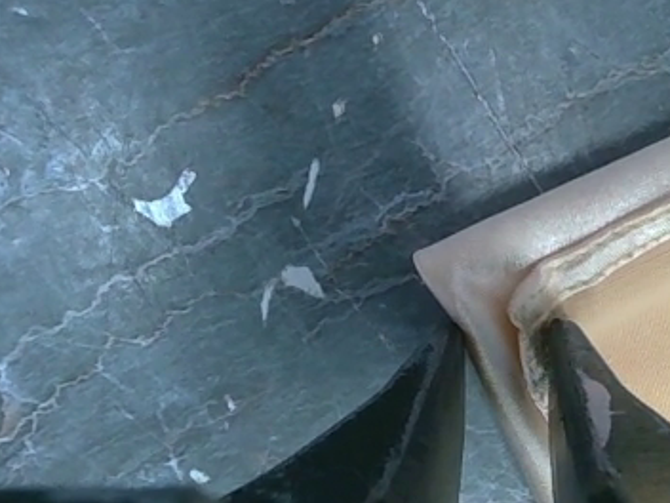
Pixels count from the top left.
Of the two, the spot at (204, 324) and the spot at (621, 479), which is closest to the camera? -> the spot at (621, 479)
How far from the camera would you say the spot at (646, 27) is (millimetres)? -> ~132 mm
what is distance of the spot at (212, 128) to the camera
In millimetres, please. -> ~135 mm
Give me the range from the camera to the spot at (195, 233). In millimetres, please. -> ~142 mm
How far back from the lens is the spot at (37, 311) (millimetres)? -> ~145 mm
